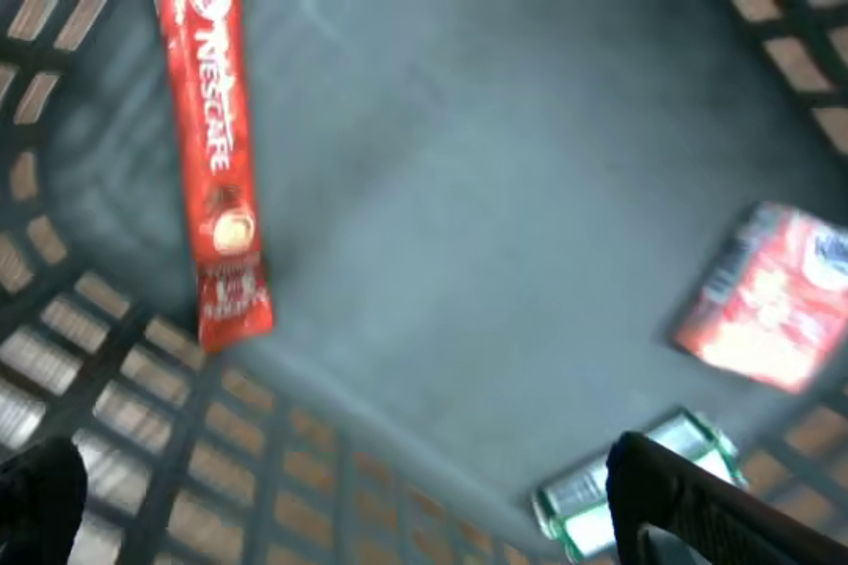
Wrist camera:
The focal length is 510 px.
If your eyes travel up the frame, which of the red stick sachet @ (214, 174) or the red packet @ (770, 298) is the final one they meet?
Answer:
the red stick sachet
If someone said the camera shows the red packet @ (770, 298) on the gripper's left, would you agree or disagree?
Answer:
disagree
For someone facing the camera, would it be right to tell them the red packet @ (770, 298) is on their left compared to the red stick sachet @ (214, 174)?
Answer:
yes
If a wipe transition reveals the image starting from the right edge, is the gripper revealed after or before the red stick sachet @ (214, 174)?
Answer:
before
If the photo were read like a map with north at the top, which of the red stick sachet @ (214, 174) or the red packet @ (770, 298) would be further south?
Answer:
the red packet
